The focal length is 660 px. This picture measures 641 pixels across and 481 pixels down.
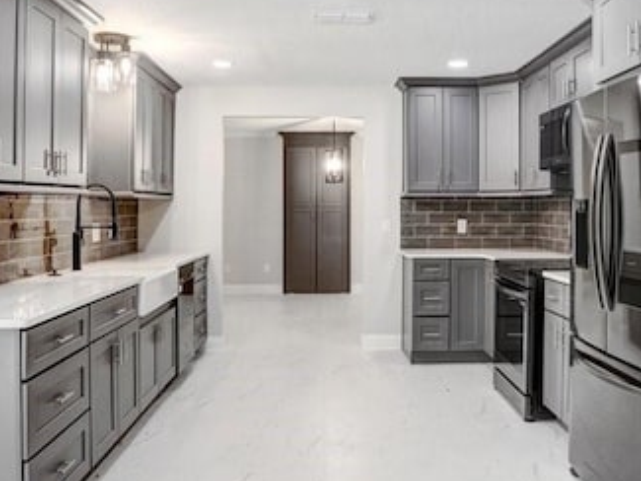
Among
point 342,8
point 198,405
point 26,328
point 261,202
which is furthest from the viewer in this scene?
point 261,202

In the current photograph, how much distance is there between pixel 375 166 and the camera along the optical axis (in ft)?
19.6

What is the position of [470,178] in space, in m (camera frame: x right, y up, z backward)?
(1.30, 0.54, -5.67)

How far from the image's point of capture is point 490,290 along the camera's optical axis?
15.9 feet

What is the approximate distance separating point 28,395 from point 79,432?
58 cm

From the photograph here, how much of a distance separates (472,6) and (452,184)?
2.34 metres

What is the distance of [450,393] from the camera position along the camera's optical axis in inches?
181

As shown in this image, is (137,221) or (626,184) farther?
(137,221)

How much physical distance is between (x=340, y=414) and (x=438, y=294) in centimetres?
161

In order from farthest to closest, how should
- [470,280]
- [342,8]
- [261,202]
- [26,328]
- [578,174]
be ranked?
[261,202] > [470,280] > [342,8] > [578,174] > [26,328]

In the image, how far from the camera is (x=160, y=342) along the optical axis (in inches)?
168

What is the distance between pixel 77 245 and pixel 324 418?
1883 mm

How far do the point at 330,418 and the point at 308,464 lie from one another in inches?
28.5

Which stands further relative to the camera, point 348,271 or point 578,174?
point 348,271

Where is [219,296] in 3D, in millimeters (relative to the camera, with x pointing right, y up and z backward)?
(-886, -488, -5950)

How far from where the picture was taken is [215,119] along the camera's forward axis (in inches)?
233

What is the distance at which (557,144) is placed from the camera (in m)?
3.98

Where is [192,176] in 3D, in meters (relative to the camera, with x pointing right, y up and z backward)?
(-1.14, 0.58, -5.93)

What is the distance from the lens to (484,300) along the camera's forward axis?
208 inches

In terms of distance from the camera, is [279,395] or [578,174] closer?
[578,174]

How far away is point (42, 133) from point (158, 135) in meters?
2.11

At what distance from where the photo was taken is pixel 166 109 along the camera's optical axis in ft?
18.2

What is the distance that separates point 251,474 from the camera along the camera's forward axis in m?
3.25
